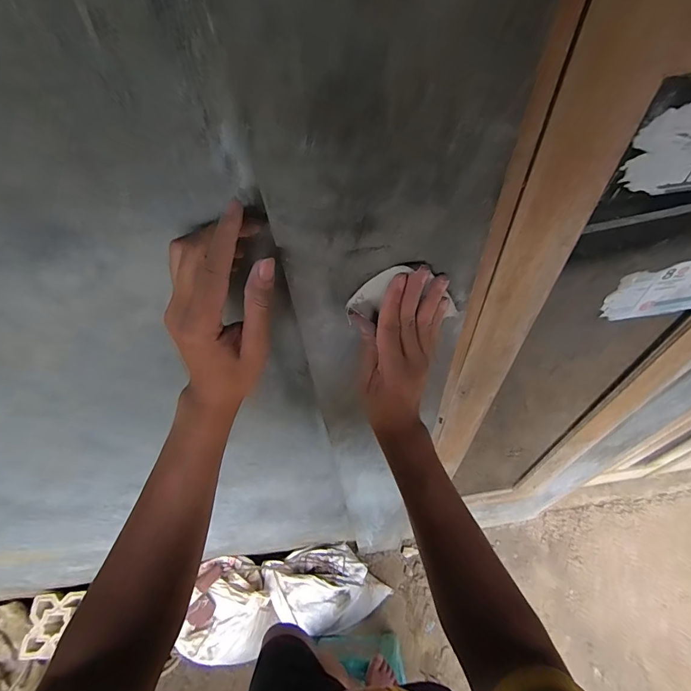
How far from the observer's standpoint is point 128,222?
0.306 metres

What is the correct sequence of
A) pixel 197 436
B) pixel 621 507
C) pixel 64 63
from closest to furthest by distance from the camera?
pixel 64 63 < pixel 197 436 < pixel 621 507

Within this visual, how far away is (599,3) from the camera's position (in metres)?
0.241

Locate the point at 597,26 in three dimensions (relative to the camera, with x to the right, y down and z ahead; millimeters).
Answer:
(152, -193, 250)

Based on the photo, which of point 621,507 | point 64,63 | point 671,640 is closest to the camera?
point 64,63

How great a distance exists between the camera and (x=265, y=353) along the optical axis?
32.7cm

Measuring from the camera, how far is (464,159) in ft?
0.885

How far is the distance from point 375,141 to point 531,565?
192.8 cm

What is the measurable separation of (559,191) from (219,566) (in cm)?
147.8

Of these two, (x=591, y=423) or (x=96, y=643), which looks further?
(x=591, y=423)

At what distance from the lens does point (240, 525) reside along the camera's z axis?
3.501 ft

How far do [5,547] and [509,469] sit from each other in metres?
1.958

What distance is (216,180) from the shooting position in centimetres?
28.7

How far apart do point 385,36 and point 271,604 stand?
156.6cm

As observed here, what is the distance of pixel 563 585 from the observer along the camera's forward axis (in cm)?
161.9

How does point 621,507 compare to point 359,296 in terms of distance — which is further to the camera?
point 621,507

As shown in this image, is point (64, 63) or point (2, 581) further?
point (2, 581)

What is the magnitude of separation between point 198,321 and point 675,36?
0.359m

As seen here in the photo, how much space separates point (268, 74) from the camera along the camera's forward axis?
0.696 feet

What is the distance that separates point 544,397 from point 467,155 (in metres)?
1.935

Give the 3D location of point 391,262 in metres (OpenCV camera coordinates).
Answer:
(0.038, -0.068, 0.340)

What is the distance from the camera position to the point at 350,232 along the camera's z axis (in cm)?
30.7

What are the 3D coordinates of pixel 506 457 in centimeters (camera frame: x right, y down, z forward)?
(82.2, 57.3, 207.4)
